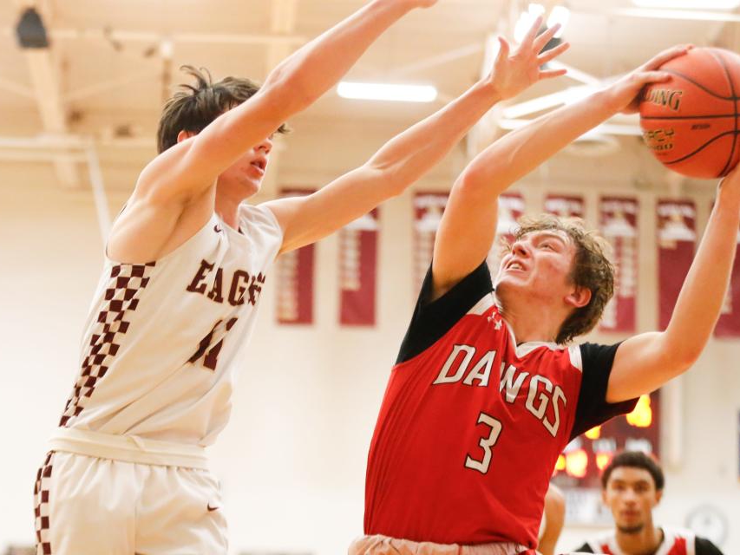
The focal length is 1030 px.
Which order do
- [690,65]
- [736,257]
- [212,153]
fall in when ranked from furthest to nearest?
[736,257] → [690,65] → [212,153]

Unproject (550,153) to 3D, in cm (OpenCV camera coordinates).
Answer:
(56, -38, 316)

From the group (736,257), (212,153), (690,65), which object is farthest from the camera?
(736,257)

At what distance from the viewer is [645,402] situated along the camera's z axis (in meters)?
13.4

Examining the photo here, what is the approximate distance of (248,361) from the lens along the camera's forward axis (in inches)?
541

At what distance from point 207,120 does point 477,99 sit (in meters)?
0.88

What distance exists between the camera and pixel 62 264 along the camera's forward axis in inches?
548

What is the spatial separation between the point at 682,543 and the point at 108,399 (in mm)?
4194

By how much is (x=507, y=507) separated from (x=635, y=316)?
1082 cm

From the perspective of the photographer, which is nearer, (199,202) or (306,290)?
(199,202)

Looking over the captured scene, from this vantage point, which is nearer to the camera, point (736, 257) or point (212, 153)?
point (212, 153)

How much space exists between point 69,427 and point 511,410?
1322 millimetres

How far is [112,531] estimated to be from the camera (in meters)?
2.84

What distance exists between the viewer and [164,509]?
2890 mm

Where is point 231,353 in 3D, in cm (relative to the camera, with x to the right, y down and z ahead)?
(-42, 23, 311)

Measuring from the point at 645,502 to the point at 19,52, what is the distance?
10073 mm

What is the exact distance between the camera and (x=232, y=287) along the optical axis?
306 centimetres

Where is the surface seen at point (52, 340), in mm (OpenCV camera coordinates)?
(-4229, 838, 13699)

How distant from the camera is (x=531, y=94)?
1408cm

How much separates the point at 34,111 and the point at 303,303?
185 inches

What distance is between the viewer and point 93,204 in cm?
1415

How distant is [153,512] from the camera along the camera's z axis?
2.88 metres

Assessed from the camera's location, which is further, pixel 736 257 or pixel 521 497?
pixel 736 257
